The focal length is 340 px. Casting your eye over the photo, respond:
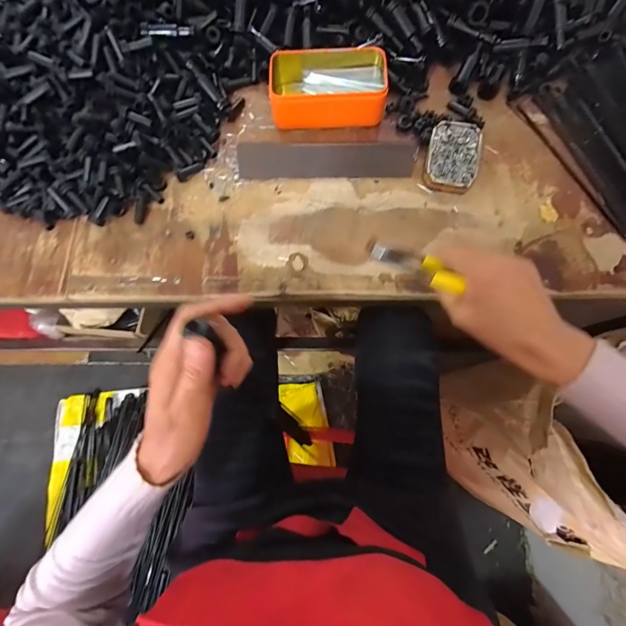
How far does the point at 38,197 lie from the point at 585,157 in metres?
0.685

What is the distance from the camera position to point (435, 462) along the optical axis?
460 millimetres

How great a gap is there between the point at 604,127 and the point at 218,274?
508 mm

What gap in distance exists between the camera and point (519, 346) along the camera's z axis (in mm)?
289

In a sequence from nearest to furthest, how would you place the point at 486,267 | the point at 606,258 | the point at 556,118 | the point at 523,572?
1. the point at 486,267
2. the point at 606,258
3. the point at 556,118
4. the point at 523,572

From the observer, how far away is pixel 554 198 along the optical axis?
1.355ft

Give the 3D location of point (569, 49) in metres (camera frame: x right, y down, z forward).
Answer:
(0.331, -0.340, 0.437)

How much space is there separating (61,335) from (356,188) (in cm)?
96.9

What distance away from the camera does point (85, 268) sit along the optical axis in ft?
1.354

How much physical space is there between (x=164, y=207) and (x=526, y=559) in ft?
4.066

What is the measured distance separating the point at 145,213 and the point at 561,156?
528 millimetres

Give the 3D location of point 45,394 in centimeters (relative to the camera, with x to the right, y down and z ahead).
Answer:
(-89.7, 27.3, 113.5)

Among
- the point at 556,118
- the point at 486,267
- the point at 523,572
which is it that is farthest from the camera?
the point at 523,572

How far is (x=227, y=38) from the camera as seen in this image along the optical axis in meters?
0.462

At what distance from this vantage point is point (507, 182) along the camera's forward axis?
42.2 cm

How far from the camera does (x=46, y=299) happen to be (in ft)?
1.333

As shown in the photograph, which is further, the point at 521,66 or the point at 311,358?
the point at 311,358

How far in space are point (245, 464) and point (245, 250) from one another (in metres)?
0.287

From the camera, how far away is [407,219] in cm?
42.1

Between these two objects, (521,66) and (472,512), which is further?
(472,512)

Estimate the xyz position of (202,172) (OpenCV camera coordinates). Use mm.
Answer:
(-143, -181, 437)

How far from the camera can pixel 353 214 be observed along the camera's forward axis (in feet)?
1.392

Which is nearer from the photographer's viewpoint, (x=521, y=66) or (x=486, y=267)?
(x=486, y=267)
